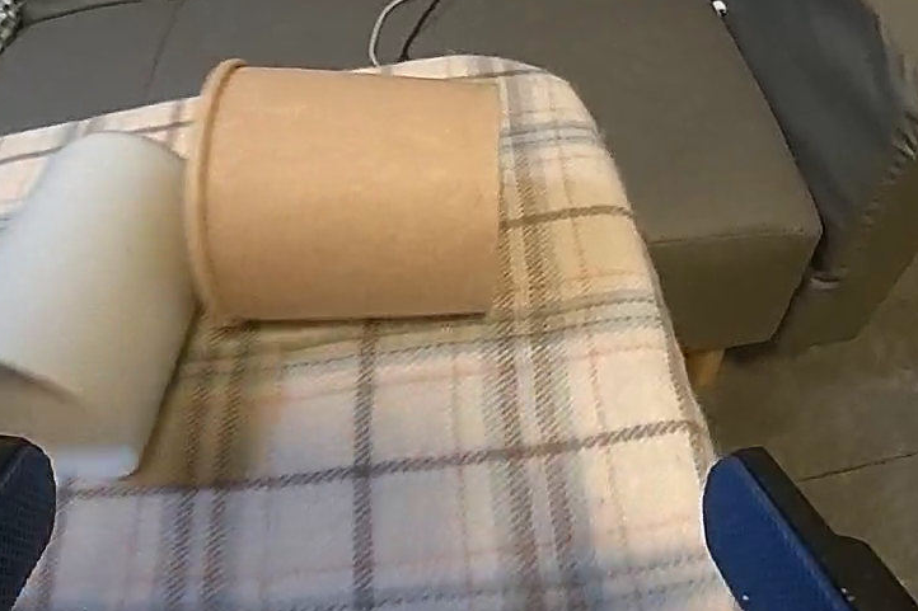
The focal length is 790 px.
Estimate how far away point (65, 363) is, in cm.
19.5
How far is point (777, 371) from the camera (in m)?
0.75
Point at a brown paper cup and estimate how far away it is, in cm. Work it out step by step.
Pixel: (336, 196)
Edges: (186, 190), (497, 193)
Size in pixels = √((497 − 186)² + (193 − 190)²) = 311 px
Real size ≈ 8.7 cm
Distance = focal length × real size / size in pixels = 790 × 8.7 / 311 = 22.1 cm
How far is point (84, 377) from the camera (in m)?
0.20
